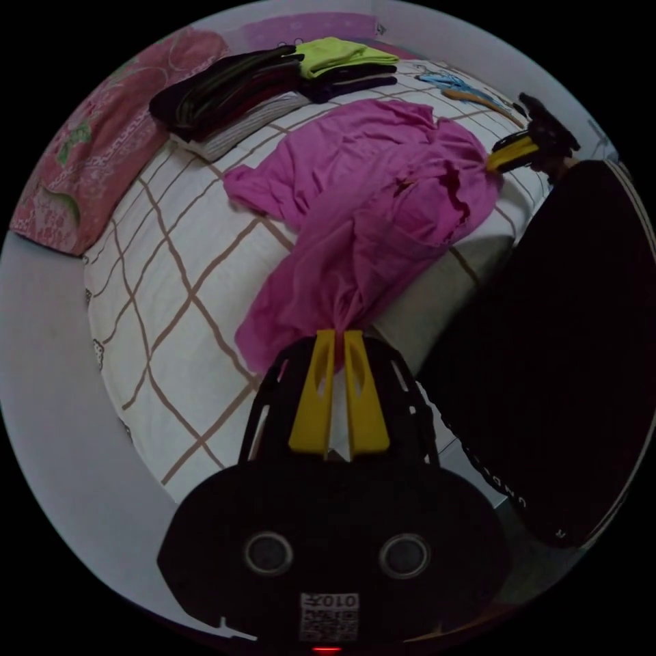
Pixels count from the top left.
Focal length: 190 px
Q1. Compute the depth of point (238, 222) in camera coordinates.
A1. Approx. 285 mm.

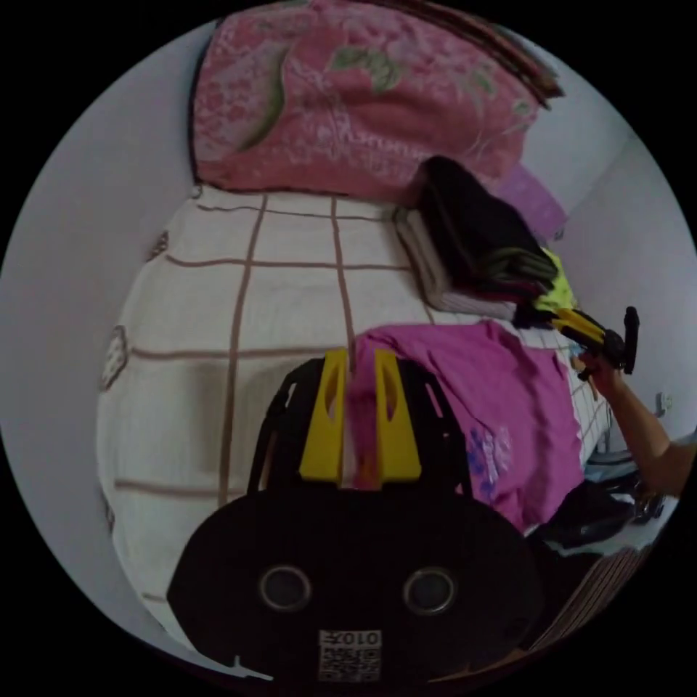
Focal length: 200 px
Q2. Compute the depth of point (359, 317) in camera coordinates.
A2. Approx. 355 mm.

